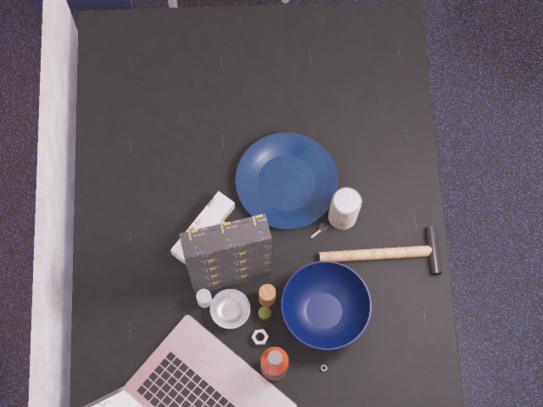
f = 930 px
[INFO] farther from camera (point x=6, y=25 vs the cylinder seen at x=204, y=298): Point x=6, y=25.
[INFO] the box seen at x=227, y=253 distance from lens: 184 centimetres.
[INFO] farther target (point x=360, y=343, point x=476, y=85): Point x=476, y=85.
[INFO] the can seen at x=344, y=208 camera range: 204 centimetres.
[INFO] camera depth of the bottle seen at x=274, y=363: 192 centimetres.
[INFO] camera depth of point x=176, y=248: 209 centimetres.
[INFO] distance the can seen at x=344, y=208 to the cylinder seen at x=204, y=298: 37 centimetres.
